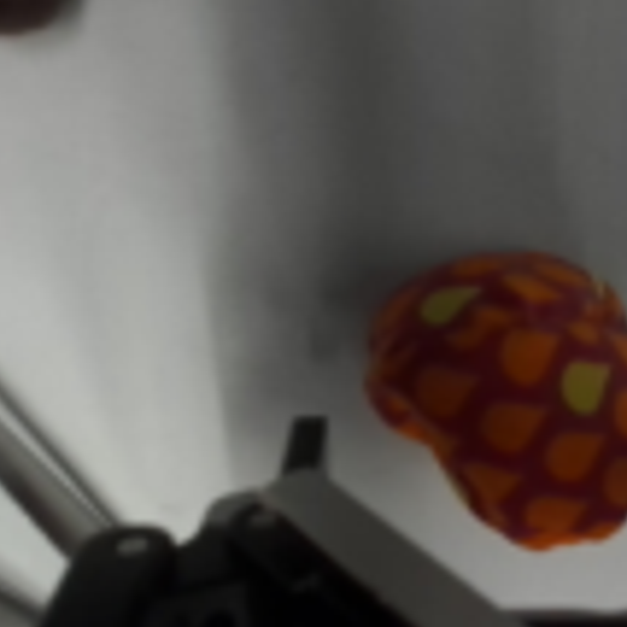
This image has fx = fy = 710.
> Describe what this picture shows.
A blurry close-up shows a dark gripper near a rounded, lumpy object with an orange and dark red teardrop pattern, against a pale grey surface.
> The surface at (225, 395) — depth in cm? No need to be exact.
About 19 cm.
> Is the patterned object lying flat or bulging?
Bulging and rounded
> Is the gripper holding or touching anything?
No, it doesn't appear to be holding anything.
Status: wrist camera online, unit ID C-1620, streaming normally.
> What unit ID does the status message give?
C-1620
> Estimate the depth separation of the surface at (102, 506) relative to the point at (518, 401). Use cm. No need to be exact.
The gap is 6 cm.
